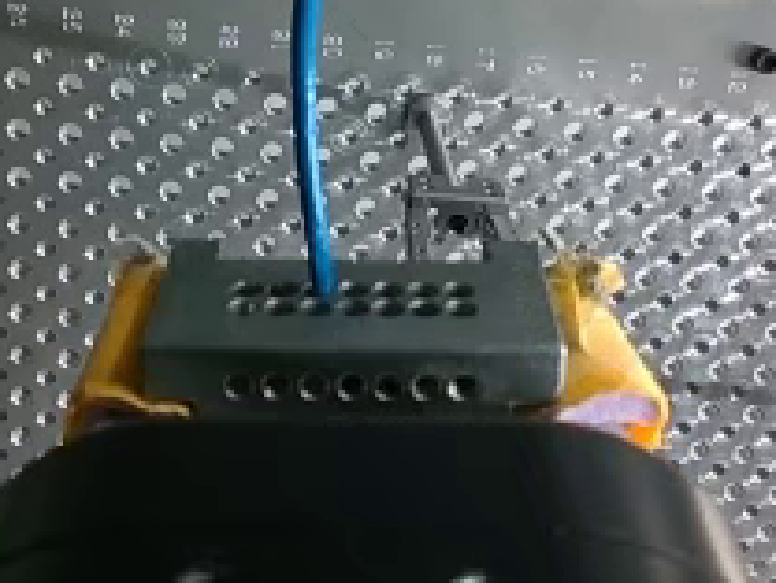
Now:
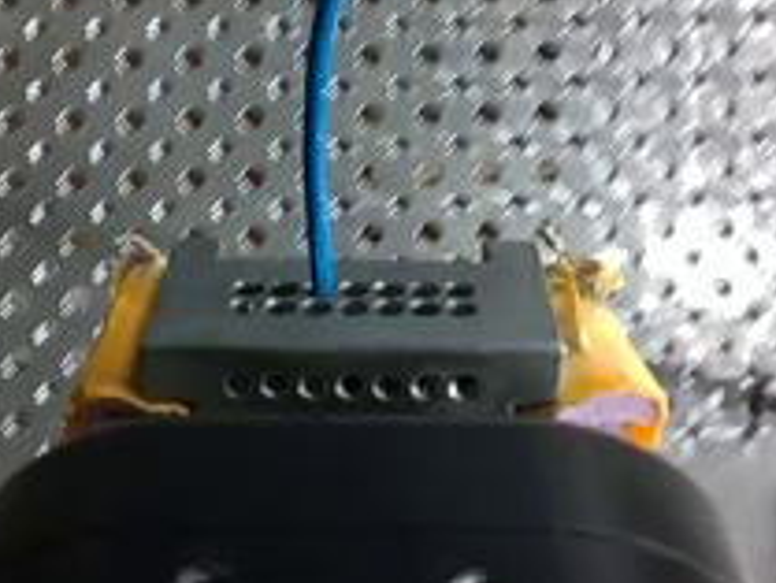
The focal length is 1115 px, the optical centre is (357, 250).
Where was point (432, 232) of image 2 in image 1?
out of view
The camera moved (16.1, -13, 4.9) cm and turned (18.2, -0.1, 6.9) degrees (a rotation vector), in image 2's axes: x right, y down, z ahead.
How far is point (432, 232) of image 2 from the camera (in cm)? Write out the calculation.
Same point in image 1: out of view, so can't triangulate
Estimated depth ≈ 39.7 cm
